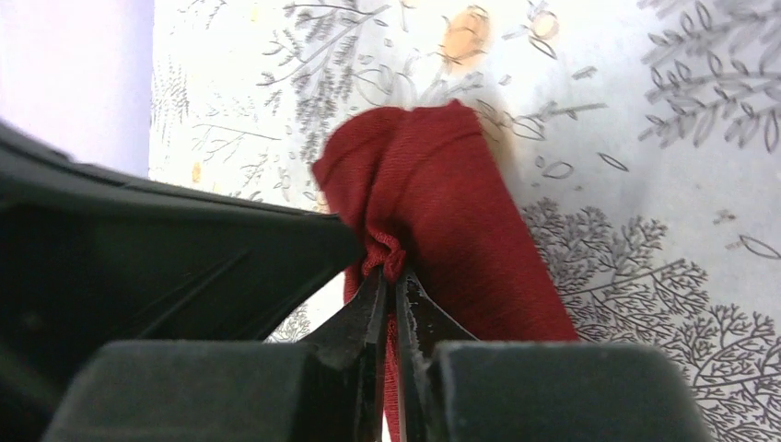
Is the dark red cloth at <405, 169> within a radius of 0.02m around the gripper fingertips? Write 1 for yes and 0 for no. 0
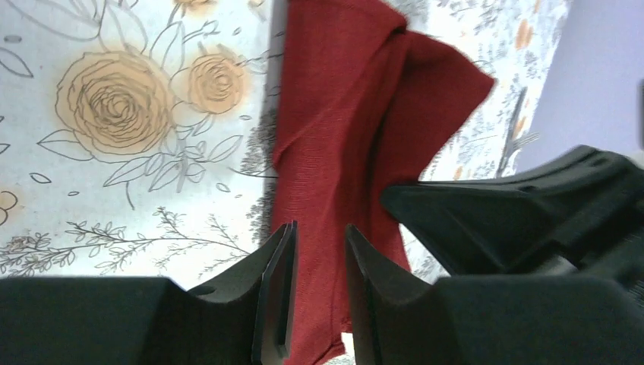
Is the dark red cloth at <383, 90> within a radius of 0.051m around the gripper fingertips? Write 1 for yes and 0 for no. 0
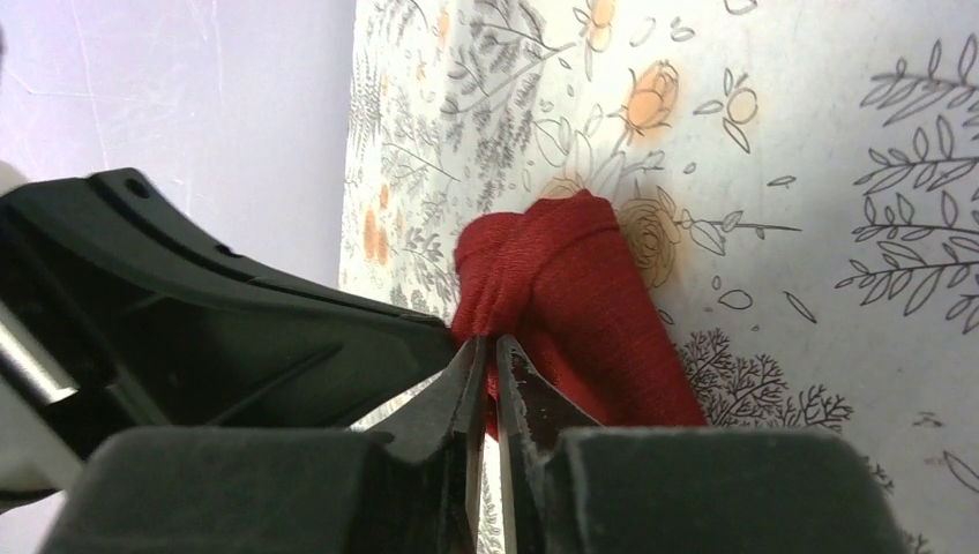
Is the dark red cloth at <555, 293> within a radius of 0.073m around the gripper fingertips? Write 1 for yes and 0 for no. 1
